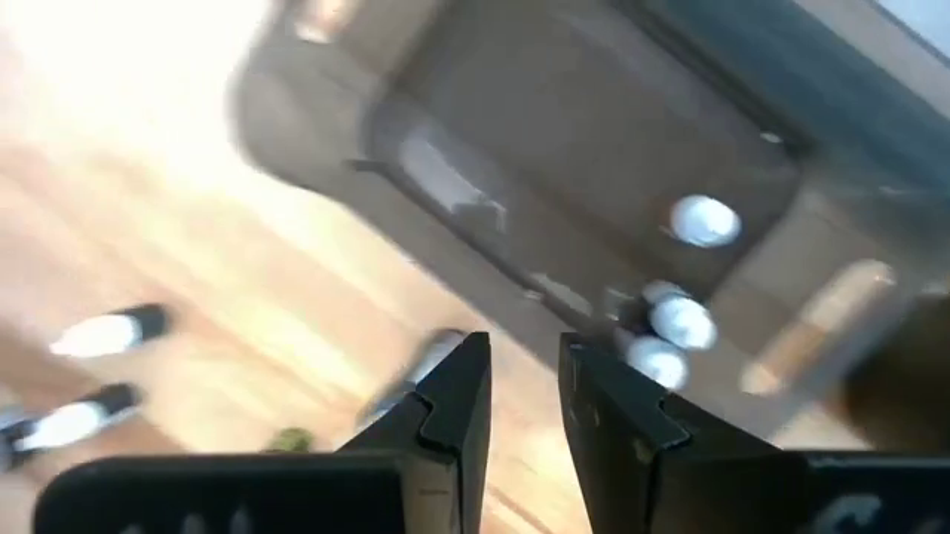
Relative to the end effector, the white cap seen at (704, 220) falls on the right.
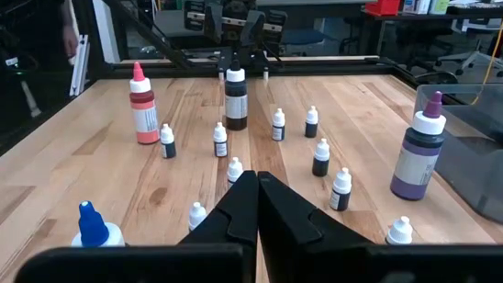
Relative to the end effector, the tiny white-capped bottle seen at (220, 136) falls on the left.
